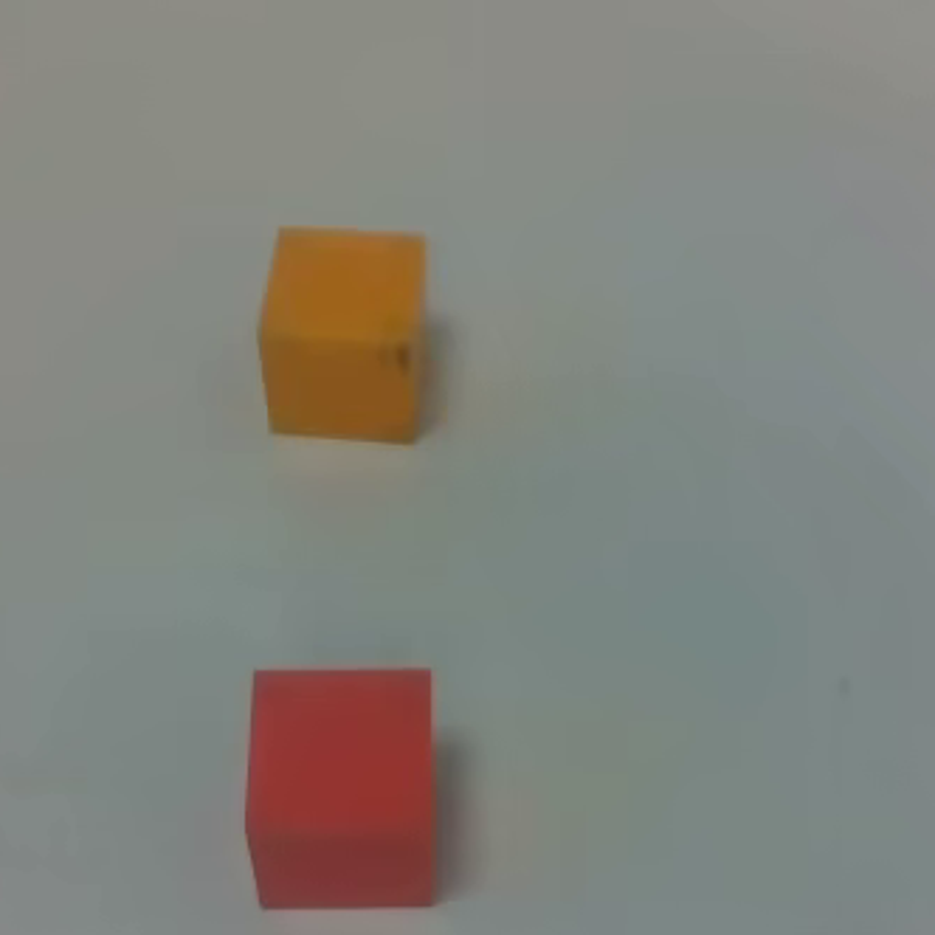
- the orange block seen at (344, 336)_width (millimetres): 43
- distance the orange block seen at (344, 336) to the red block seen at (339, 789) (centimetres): 13.8
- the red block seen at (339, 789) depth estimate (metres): 0.367
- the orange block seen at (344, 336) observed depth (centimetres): 44.6
